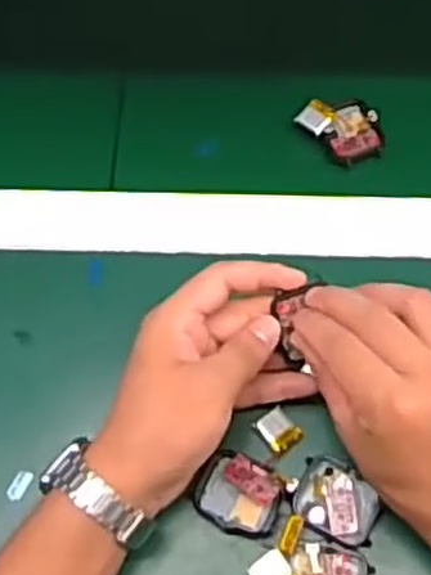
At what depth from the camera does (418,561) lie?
0.44 meters

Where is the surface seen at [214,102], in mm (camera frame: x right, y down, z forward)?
(-1, -121, 555)

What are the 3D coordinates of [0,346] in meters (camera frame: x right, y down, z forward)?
(-0.124, 0.034, 0.500)

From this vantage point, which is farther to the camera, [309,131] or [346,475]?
[309,131]

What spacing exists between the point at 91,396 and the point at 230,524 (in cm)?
10.9

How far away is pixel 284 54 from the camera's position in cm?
99.0

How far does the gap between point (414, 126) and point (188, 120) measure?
147 millimetres

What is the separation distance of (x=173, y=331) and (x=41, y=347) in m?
0.11

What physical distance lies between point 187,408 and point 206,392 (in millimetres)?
12

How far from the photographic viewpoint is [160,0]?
84.5cm

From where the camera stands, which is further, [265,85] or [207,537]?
[265,85]

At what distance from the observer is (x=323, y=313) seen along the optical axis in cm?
42.1

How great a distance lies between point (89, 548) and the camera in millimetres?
399

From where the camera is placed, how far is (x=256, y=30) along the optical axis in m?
0.94

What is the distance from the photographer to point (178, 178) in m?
0.55

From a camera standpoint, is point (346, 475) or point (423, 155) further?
point (423, 155)

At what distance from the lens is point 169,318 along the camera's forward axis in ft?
1.41

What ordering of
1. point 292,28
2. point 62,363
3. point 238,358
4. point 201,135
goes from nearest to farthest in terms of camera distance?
point 238,358, point 62,363, point 201,135, point 292,28

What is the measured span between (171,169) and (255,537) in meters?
0.23

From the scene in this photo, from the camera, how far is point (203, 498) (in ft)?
1.49

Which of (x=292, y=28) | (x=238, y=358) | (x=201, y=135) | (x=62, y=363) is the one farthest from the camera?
(x=292, y=28)

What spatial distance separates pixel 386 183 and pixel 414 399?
0.20 m

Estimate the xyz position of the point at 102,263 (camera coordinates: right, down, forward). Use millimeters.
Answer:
(-67, -15, 508)
